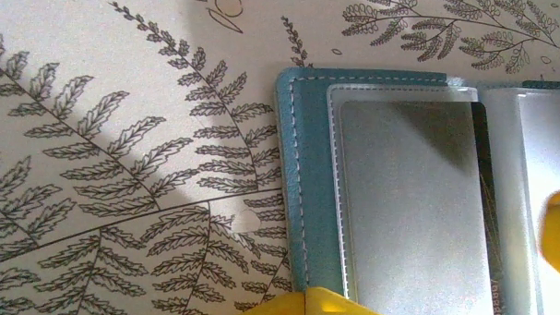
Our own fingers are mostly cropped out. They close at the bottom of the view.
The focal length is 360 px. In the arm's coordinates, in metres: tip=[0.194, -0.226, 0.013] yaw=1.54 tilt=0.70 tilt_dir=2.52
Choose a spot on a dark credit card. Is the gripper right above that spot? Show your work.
Dark credit card: pixel (487, 233)
Where the gripper would land: (304, 308)
Error right in the image ≈ 0.067 m
Error up in the image ≈ 0.018 m
Image right, in the arm's axes = (cos(yaw), sin(yaw)) = (cos(1.54), sin(1.54)) = (0.031, 1.000)
Image up, in the arm's axes = (-sin(yaw), cos(yaw)) = (-1.000, 0.031)
Move = error right × image right + error up × image up = 0.067 × (0.031, 1.000) + 0.018 × (-1.000, 0.031) = (-0.016, 0.068) m
Target = tip + move = (0.194, -0.226) + (-0.016, 0.068) = (0.178, -0.158) m
Distance to move = √((-0.016)² + 0.068²) = 0.070 m
Lined up (within 0.02 m)? 0.070 ≥ 0.02, so no
